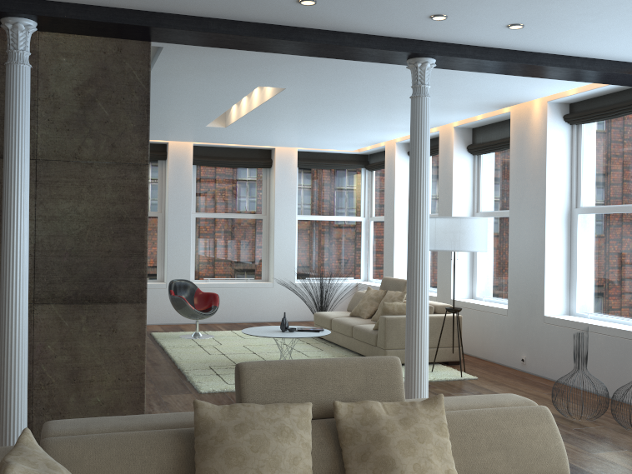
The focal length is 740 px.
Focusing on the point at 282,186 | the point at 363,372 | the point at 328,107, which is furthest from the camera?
the point at 282,186

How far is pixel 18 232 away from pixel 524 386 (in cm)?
517

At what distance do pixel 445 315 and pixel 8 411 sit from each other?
4.80 meters

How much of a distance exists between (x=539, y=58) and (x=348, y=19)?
177 cm

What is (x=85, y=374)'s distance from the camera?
5.23 meters

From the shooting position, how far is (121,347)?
531 cm

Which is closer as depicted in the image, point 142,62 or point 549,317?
point 142,62

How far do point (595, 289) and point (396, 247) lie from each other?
432 cm

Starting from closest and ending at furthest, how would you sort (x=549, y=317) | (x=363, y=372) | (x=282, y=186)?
(x=363, y=372) → (x=549, y=317) → (x=282, y=186)

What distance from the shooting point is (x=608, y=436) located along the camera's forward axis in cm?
570

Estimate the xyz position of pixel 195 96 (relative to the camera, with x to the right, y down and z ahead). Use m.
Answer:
(-1.31, -1.53, 7.98)

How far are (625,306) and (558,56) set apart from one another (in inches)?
110

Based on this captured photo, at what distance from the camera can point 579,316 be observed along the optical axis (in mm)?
8018

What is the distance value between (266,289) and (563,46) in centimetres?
784

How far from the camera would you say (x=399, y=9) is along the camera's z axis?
484 centimetres

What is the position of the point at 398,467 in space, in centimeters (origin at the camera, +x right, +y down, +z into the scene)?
(34, 95, 305)

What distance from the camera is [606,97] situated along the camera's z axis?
7590 mm

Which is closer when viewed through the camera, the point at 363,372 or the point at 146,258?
the point at 363,372

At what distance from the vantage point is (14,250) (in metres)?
4.79

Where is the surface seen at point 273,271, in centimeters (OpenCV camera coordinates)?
(-72, 60, 1270)

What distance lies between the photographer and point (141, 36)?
5.18 meters

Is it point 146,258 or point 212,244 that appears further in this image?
point 212,244

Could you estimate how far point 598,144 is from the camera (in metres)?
7.83
